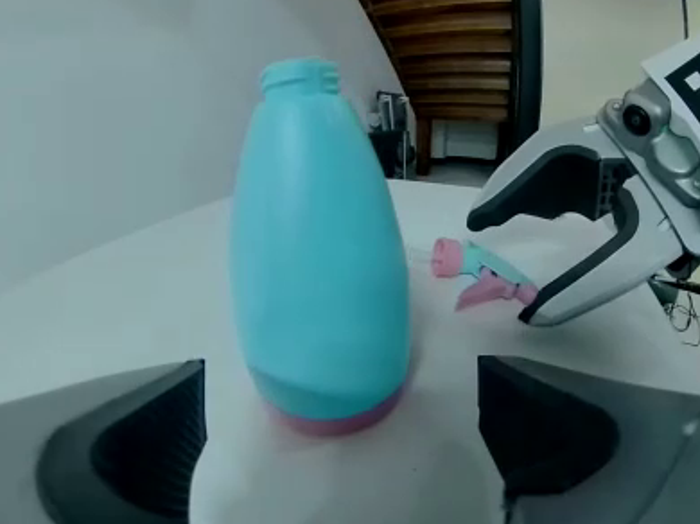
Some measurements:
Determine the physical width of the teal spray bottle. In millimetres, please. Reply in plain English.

I'd say 64mm.

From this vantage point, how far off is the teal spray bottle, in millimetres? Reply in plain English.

87mm, roughly.

